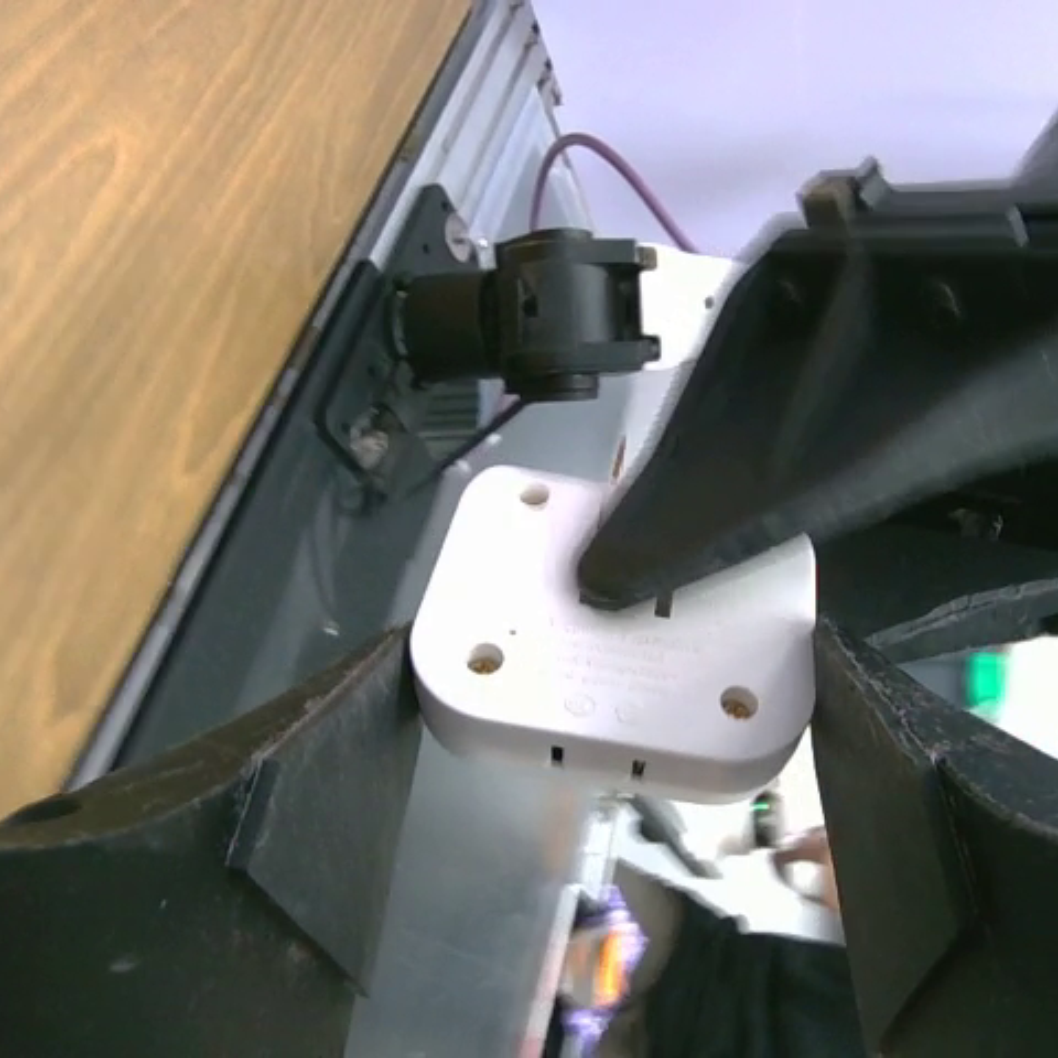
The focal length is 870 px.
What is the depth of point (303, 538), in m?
0.427
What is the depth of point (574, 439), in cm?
74.6
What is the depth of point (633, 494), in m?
0.152
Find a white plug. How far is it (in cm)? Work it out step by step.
Location: (530, 660)
Edges: (428, 587), (813, 699)
Apparent size = √((813 - 428)² + (699 - 587)²) = 401 px
True size ≈ 6.4 cm
Distance from the camera = focal length × true size / apparent size = 870 × 6.4 / 401 = 13.9 cm
